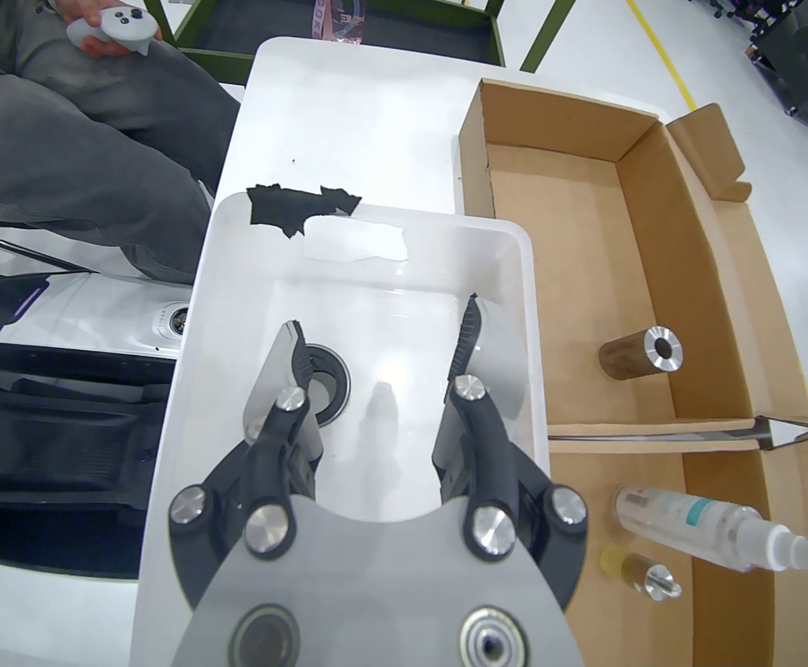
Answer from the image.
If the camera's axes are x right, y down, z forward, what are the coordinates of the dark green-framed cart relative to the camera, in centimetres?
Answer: (-37.3, -61.3, 59.8)
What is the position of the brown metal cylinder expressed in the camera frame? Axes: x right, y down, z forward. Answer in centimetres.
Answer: (21.1, 2.5, 23.5)
